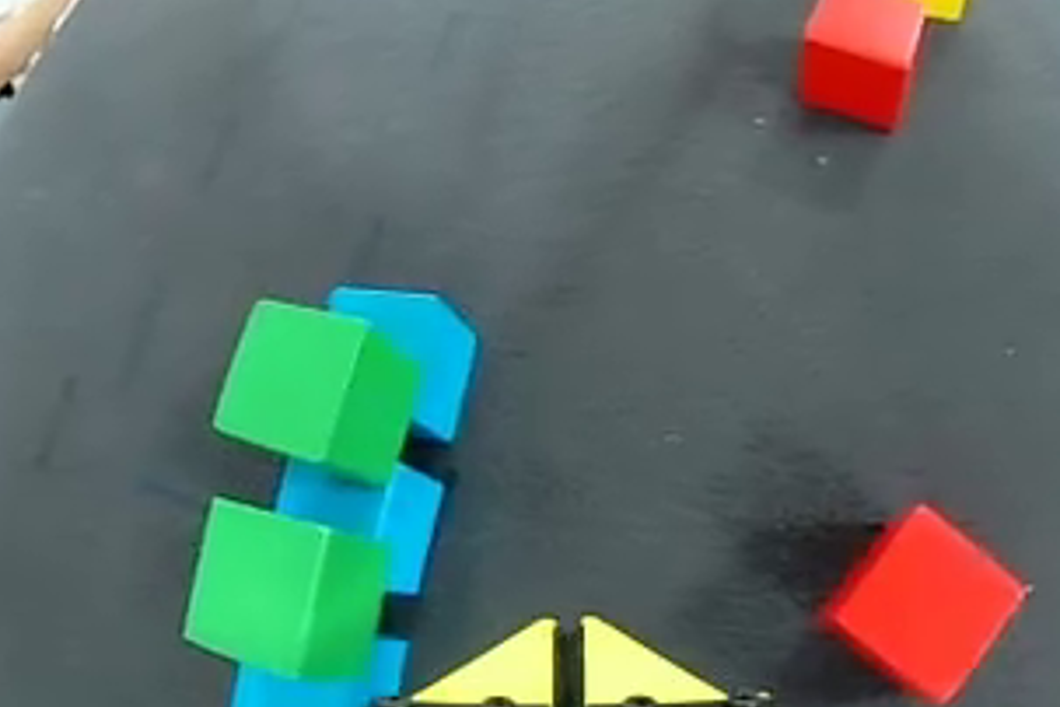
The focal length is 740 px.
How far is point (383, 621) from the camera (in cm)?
18.0
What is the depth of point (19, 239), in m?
0.28
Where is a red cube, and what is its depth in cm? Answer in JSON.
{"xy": [862, 36], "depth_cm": 17.7}
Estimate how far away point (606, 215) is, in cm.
20.9
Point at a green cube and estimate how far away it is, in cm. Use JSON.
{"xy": [316, 386], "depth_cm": 14.0}
